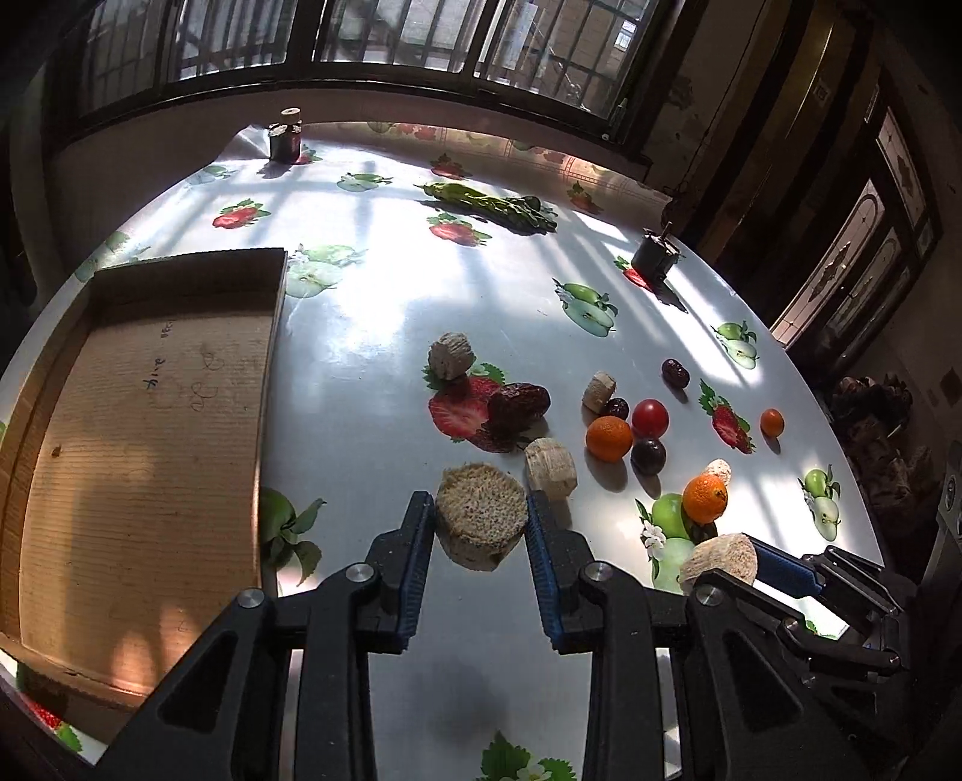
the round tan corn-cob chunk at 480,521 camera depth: 10.5 centimeters
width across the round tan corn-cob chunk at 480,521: 2.7 centimeters
